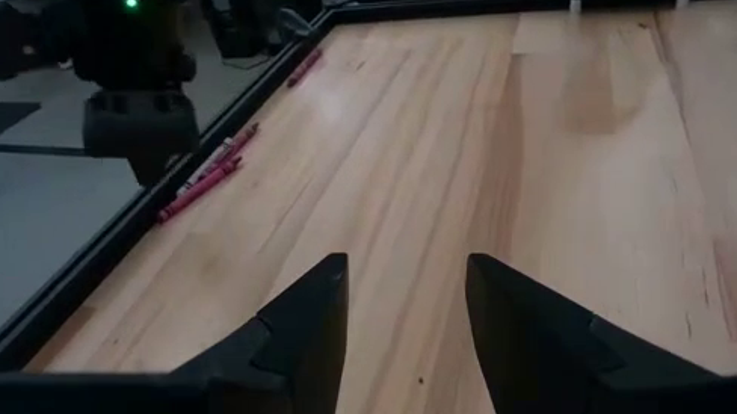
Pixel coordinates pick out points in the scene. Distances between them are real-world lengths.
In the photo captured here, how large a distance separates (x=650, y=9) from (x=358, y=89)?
334 mm

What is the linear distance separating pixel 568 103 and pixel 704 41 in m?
0.165

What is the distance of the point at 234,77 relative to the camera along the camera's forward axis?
9.377 feet

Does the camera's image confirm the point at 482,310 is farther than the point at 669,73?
No

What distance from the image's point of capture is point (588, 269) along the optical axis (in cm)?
27.8

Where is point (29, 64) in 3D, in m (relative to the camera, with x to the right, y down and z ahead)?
(-0.183, -0.077, 0.260)

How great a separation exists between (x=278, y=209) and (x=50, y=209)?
2142mm

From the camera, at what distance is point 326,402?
0.262 ft

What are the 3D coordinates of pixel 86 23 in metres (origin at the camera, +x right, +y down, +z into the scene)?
(-0.154, -0.100, 0.263)

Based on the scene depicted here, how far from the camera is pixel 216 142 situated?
456mm

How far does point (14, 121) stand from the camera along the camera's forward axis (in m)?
2.956

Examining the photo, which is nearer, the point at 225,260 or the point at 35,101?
the point at 225,260

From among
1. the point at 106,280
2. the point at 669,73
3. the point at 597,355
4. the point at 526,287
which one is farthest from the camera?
the point at 669,73

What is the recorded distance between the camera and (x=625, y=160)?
34.2cm

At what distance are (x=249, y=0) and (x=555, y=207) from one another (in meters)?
2.884

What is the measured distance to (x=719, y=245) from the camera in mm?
272

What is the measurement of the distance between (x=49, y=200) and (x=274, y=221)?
2239 mm

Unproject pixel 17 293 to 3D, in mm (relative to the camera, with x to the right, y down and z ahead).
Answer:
(-1215, 300, 1692)

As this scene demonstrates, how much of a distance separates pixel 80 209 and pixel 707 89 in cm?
221.6

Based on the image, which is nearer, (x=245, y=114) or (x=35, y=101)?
(x=245, y=114)

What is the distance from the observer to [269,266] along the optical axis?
0.330 meters

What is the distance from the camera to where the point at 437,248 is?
1.027ft

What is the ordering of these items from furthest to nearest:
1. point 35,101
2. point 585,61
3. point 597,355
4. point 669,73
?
point 35,101, point 585,61, point 669,73, point 597,355
